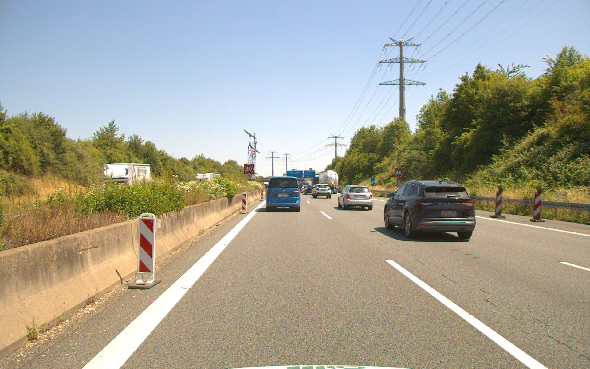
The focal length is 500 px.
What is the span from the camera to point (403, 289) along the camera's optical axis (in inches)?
283

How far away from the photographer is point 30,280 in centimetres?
504

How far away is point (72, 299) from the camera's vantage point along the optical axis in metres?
5.69

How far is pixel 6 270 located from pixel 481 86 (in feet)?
187

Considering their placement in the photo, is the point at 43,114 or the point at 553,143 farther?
the point at 43,114

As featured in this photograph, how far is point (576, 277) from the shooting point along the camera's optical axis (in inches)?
324

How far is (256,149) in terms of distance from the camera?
61291 mm

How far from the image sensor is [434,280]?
25.9ft

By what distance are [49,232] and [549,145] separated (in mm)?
36426

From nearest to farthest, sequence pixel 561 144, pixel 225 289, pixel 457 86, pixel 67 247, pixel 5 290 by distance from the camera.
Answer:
pixel 5 290 < pixel 67 247 < pixel 225 289 < pixel 561 144 < pixel 457 86

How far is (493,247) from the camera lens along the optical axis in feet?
39.2

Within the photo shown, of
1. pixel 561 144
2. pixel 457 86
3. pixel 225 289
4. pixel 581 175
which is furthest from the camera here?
pixel 457 86

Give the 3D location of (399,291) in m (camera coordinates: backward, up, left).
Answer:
(-7.04, -1.48, -1.42)

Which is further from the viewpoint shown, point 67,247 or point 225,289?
point 225,289

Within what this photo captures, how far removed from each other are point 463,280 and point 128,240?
18.0ft

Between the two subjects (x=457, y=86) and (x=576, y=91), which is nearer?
(x=576, y=91)

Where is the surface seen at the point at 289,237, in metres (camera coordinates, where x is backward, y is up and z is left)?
(-14.00, -1.49, 0.30)

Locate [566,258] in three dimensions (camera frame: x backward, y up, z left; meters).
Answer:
(-10.35, -1.53, -5.56)

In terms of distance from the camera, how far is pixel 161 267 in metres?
8.86

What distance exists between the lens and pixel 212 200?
19423 millimetres

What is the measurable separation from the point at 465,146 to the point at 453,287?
48.1 metres

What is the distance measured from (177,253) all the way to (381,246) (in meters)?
4.81

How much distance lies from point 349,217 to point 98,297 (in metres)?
17.0
